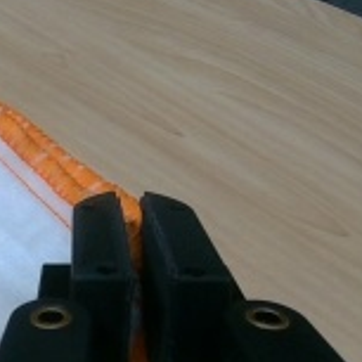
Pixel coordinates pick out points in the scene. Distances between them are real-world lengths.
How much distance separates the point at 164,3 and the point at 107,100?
0.12 meters

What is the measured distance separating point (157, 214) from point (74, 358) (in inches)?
1.56

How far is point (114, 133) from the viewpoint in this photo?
0.29 m

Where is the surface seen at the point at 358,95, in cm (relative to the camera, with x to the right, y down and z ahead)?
(10.4, -5.1, 34.1)

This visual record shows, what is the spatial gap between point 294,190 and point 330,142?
45 millimetres

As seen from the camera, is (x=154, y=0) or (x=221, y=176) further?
(x=154, y=0)

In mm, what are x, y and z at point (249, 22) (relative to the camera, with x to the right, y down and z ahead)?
(45, -111, 387)

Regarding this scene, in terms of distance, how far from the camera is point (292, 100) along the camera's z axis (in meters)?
0.33

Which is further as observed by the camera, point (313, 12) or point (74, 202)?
point (313, 12)

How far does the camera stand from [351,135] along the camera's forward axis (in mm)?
314

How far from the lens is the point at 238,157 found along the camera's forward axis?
0.29 meters

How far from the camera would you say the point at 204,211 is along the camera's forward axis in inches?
10.21

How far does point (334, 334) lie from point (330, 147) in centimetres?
11.6

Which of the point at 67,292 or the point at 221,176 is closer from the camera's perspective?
the point at 67,292

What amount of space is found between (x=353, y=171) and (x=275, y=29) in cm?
13.7

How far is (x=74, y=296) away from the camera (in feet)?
0.23

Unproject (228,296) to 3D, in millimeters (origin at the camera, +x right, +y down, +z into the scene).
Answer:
(6, 17, 76)

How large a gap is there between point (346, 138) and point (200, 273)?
253mm

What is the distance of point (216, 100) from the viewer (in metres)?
0.32

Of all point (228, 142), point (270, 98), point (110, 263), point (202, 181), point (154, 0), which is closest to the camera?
point (110, 263)

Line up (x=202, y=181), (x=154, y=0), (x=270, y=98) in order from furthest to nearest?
(x=154, y=0) > (x=270, y=98) > (x=202, y=181)

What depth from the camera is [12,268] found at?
103 millimetres

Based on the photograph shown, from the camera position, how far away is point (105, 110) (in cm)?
30.3
